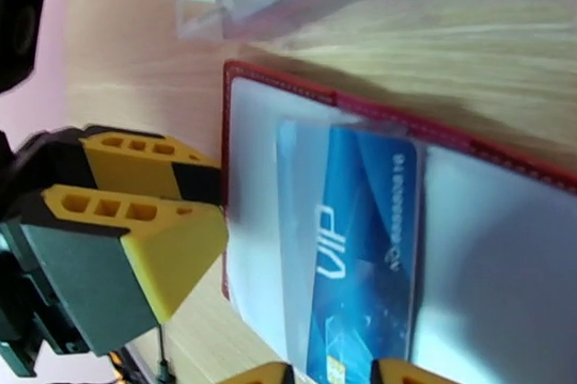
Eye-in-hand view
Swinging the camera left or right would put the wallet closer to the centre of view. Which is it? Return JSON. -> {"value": "right"}
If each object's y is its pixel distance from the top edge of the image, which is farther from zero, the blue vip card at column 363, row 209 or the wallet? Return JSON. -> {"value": "the wallet"}
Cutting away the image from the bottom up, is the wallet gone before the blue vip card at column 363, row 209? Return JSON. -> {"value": "yes"}
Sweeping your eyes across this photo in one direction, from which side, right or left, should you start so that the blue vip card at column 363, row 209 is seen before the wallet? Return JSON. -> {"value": "left"}
